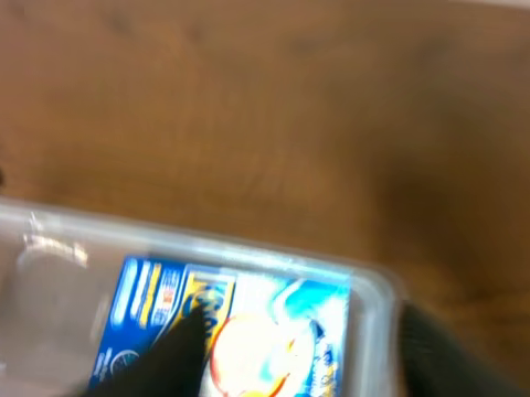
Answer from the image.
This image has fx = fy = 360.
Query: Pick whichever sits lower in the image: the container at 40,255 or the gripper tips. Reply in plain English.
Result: In the image, the gripper tips appear lower than the container at 40,255.
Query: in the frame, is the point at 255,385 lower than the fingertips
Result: Yes.
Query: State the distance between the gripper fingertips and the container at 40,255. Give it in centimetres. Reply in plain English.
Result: Straight-line range from the fingertips to the container at 40,255: 30.3 cm.
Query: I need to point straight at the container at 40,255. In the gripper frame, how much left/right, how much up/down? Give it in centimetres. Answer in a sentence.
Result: The in-plane displacement from the gripper axis to the container at 40,255 amounts to 22.4 cm left and 9.8 cm down.
